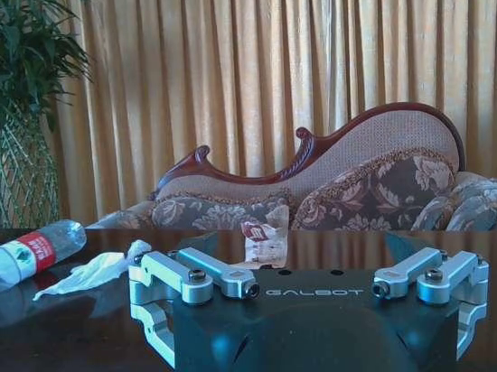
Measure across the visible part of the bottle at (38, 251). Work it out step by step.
True span ~ 6.2 cm
Edge pixels: (30, 232), (46, 268)
Apparent span = sqrt((46 - 30)**2 + (268 - 232)**2) = 39 px
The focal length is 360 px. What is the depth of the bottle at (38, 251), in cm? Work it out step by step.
Distance = focal length * true span / apparent span = 360 * 6.2 / 39 = 57.2 cm
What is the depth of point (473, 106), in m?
2.268
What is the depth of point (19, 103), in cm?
190.1
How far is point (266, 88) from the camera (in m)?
2.403
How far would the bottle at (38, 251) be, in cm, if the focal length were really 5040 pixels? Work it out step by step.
Distance = focal length * true span / apparent span = 5040 * 6.2 / 39 = 801.2 cm
